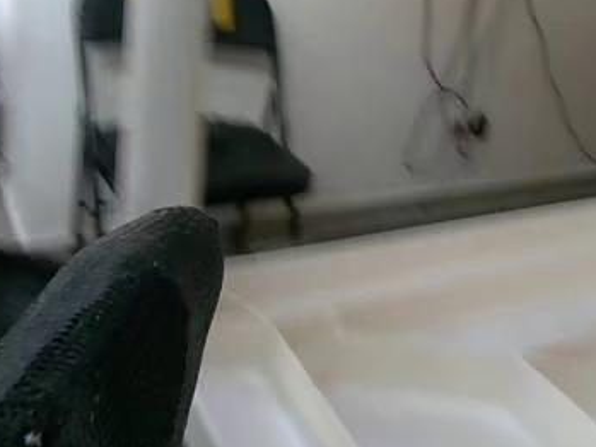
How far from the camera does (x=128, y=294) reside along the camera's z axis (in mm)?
73

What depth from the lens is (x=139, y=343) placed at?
74mm

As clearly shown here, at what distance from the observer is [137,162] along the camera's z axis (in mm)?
311

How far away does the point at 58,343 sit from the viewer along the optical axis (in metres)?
0.07

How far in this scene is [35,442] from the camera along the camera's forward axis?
0.211 feet

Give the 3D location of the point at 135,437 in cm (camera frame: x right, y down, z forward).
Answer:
(-1.6, 2.1, 7.5)

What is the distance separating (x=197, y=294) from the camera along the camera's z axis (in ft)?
0.29

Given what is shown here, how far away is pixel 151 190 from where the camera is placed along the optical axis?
1.035 ft

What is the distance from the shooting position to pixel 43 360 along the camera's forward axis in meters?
0.07

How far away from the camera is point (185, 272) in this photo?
84 millimetres
